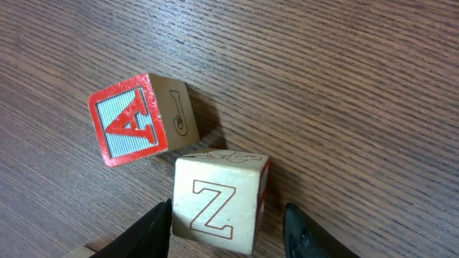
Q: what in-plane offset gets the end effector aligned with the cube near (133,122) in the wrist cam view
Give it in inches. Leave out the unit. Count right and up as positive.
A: [-1.4, 1.5]
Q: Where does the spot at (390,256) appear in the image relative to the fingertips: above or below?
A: below
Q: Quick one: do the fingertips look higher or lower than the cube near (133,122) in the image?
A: lower
